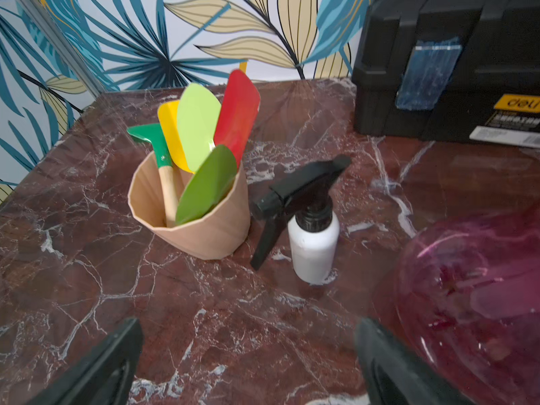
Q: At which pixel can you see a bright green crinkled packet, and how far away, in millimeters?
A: not in view
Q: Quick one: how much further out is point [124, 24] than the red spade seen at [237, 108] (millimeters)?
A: 301 mm
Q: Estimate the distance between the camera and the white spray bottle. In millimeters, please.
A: 210 mm
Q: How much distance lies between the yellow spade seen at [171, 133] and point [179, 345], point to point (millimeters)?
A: 248 mm
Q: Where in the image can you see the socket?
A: socket not visible
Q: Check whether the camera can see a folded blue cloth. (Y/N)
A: N
